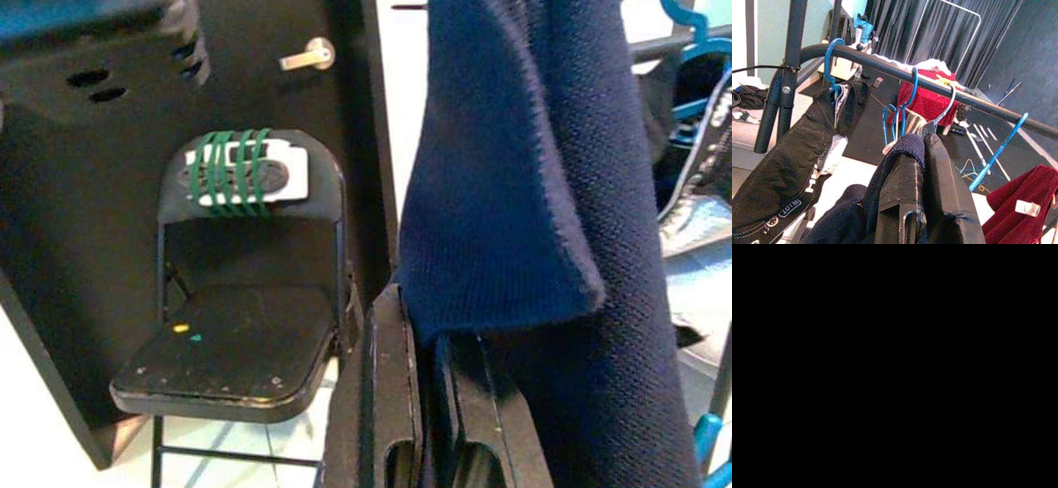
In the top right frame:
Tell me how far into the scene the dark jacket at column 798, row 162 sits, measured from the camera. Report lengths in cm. about 27.4 cm
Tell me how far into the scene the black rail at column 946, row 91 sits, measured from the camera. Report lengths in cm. about 36.5 cm
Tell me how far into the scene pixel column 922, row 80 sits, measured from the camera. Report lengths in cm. about 35.6 cm
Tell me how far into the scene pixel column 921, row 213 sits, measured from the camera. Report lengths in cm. about 5.7 cm
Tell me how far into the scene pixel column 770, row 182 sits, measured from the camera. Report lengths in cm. about 25.9 cm
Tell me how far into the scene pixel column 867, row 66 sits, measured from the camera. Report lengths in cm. about 32.4 cm
